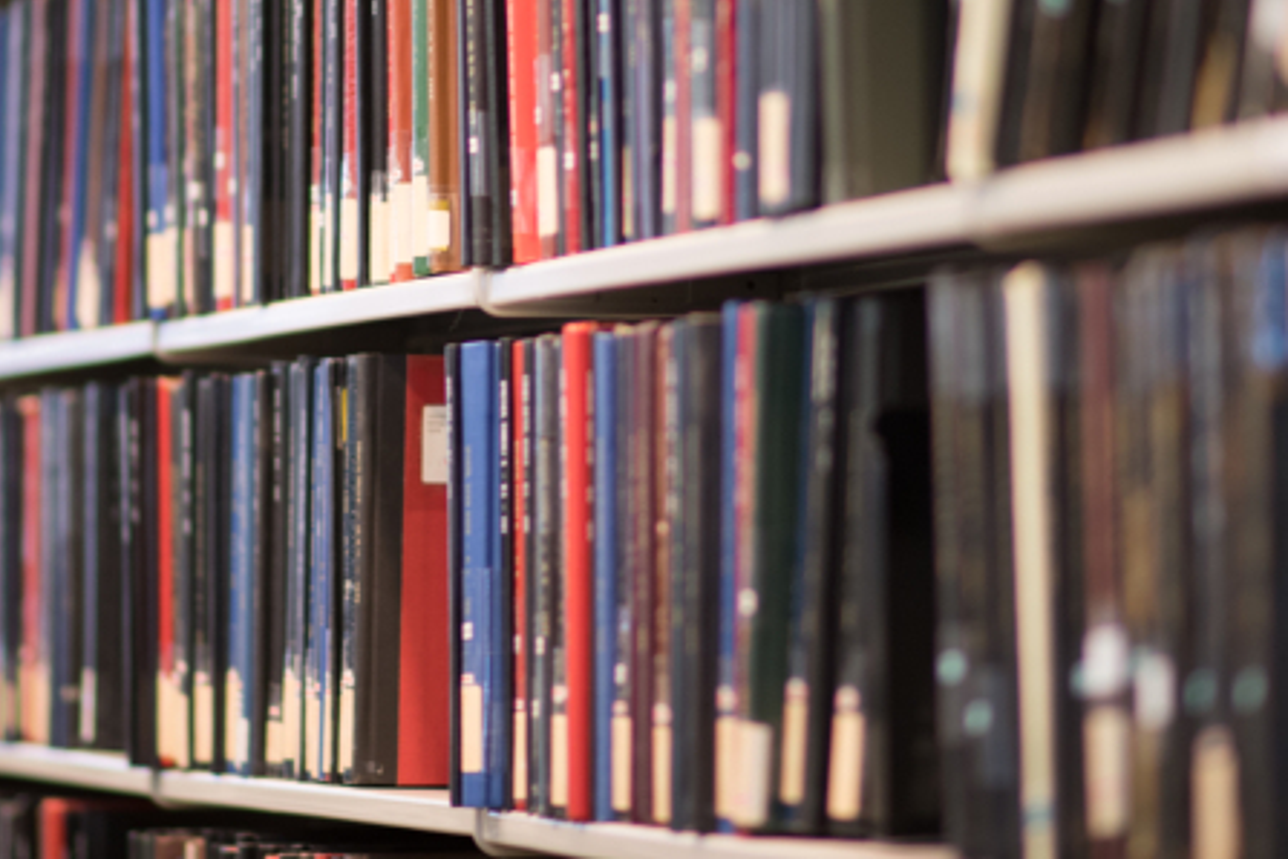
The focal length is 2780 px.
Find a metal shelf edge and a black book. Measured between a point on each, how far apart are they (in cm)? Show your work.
Metal shelf edge: at (318, 312), depth ≈ 187.4 cm
Black book: at (883, 580), depth ≈ 147.9 cm
Difference in the image plane ≈ 36.3 cm
Depth difference = 187.4 - 147.9 = 39.5 cm
Straight-line distance = √(difference in the image plane² + depth difference²) = √(36.3² + 39.5²) = 53.6 cm
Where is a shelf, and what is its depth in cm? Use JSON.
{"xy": [750, 249], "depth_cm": 155.9}
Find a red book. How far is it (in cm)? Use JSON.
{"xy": [580, 560], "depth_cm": 164.9}
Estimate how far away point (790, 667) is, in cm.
152.3
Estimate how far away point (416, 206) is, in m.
1.818
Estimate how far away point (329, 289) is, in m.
1.887
